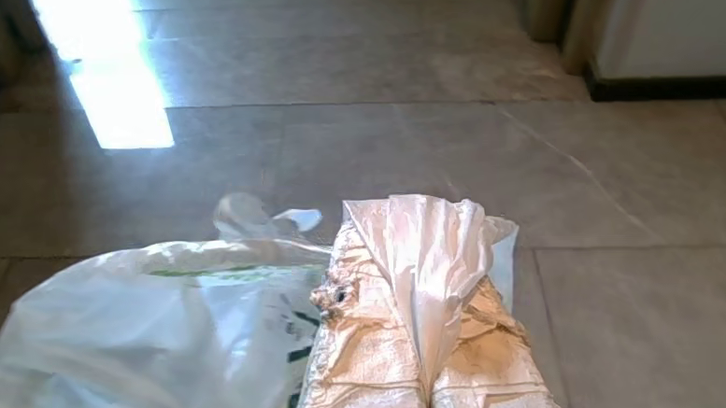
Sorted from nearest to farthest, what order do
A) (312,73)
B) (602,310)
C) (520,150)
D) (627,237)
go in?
(602,310), (627,237), (520,150), (312,73)

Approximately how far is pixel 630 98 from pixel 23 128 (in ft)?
3.876

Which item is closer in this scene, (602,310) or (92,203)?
(602,310)

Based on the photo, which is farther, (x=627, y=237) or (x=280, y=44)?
(x=280, y=44)

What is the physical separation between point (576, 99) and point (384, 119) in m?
0.380

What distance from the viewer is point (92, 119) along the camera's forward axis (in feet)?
3.919

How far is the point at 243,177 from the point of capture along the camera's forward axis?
107.2cm

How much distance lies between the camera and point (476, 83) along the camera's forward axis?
124.7 centimetres

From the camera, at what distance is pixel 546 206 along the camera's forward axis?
1012mm

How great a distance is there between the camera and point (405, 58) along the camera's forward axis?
131.5cm

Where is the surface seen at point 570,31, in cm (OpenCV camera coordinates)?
(41.3, -34.3, 124.8)

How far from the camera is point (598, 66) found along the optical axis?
1194mm

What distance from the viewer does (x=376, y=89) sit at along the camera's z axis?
1244 mm

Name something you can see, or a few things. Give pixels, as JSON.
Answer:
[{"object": "trash bag", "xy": [127, 364]}]

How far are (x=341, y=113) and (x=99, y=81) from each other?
523mm

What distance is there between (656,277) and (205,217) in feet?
2.358

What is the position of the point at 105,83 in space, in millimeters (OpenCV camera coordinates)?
(-541, -250, 1279)

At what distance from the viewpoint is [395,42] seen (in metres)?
1.357
